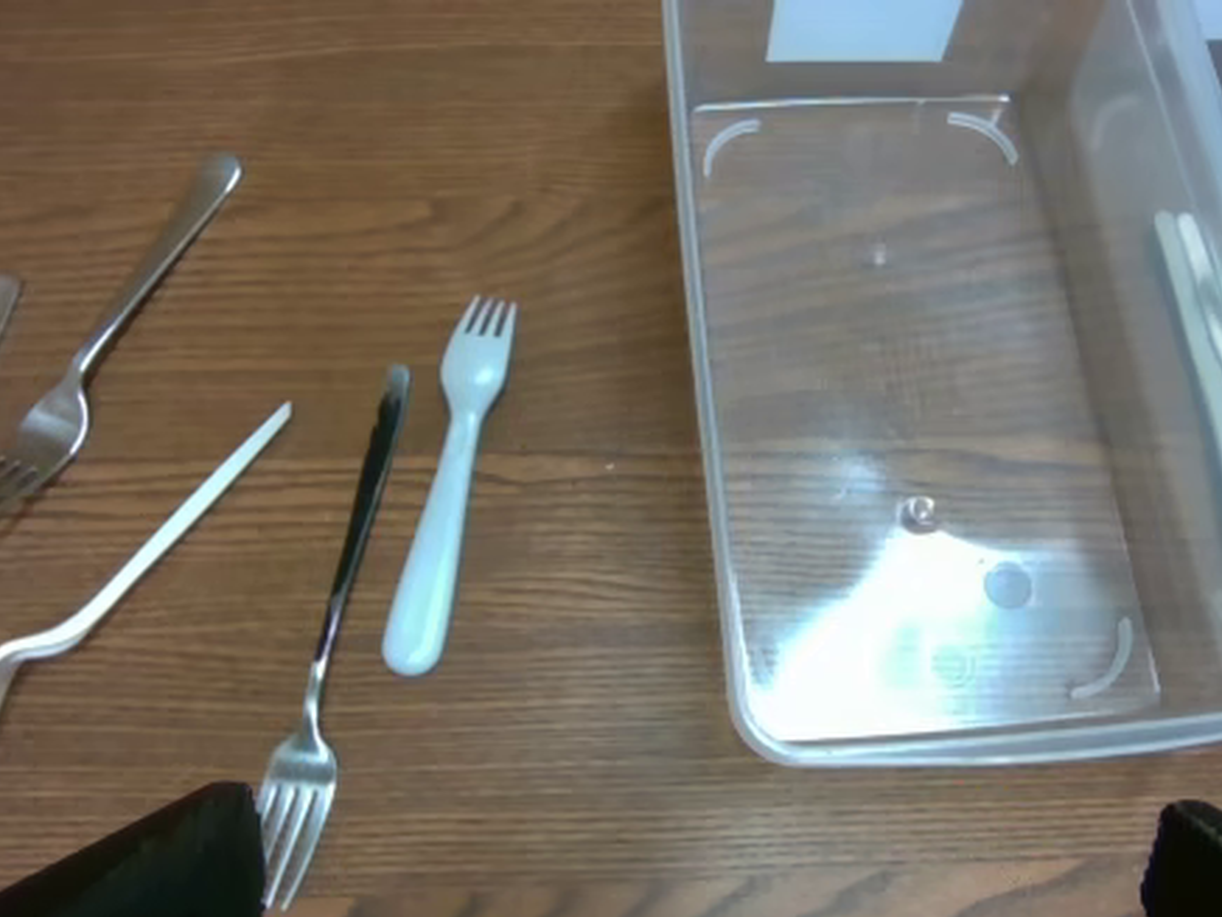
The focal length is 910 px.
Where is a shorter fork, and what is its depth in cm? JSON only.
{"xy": [304, 766], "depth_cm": 31.6}
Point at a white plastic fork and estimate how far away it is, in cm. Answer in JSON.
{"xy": [472, 377], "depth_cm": 36.2}
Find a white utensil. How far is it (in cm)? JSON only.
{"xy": [54, 640], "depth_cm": 32.3}
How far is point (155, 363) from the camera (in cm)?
36.6
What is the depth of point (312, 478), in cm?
35.3
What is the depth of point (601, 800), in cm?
31.8
